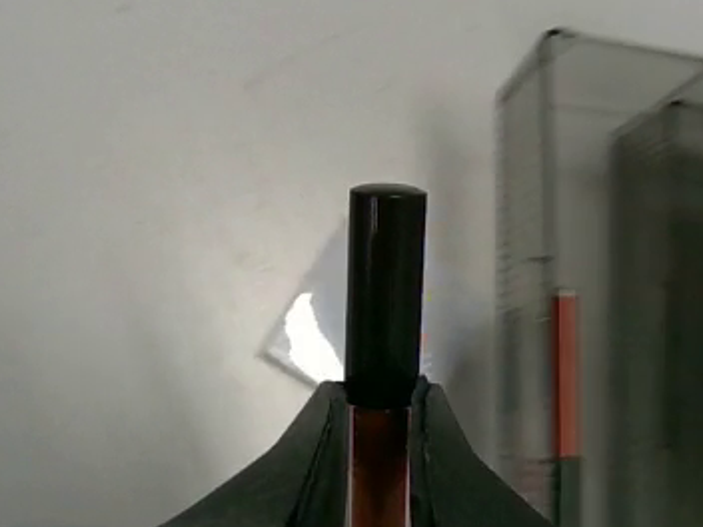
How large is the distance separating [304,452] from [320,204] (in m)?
0.26

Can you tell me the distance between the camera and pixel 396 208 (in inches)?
5.36

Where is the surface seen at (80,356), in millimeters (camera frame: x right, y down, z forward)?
(-111, 39, 329)

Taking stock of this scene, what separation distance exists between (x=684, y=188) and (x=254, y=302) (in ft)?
0.67

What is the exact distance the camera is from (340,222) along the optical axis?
0.36m

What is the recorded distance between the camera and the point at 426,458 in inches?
4.01

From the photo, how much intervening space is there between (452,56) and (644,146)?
0.10 meters

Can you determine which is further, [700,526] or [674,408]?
[674,408]

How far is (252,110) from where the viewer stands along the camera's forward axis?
1.196 ft

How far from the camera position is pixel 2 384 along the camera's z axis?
321mm

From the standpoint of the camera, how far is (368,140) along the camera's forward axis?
14.65 inches

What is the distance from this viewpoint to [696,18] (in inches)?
16.61

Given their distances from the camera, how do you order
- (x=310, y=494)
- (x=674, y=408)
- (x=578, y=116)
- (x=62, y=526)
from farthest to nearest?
(x=578, y=116) → (x=674, y=408) → (x=62, y=526) → (x=310, y=494)

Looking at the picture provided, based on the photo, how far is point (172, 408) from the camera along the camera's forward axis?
0.33 metres

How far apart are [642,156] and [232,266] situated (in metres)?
0.20

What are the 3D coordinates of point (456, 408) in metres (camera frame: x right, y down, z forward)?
(0.048, 0.066, 0.352)

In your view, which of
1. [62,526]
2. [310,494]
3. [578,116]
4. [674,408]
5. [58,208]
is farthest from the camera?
[578,116]

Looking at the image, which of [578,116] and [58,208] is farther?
[578,116]

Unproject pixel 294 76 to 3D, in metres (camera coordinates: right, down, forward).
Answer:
(-0.026, -0.086, 0.372)

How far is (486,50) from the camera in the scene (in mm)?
394

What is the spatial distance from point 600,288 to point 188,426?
205 millimetres

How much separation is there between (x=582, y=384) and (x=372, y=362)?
10.06 inches
